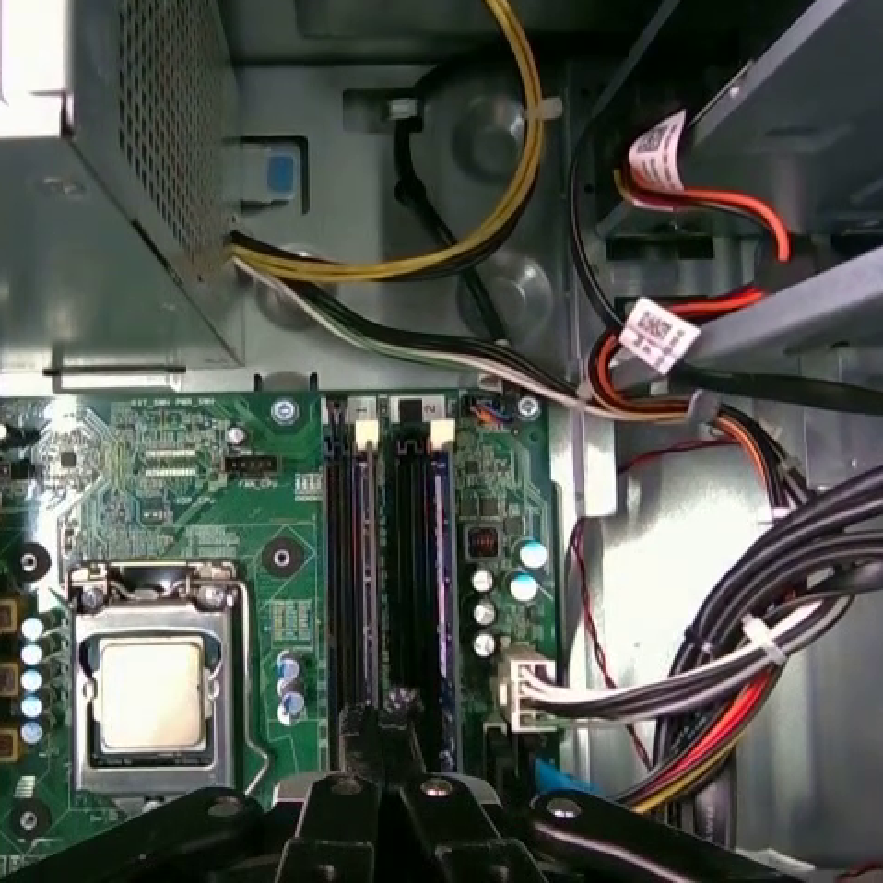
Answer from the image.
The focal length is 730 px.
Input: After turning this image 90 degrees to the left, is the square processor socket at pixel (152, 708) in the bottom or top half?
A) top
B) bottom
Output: B)
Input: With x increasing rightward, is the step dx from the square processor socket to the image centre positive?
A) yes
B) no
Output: A)
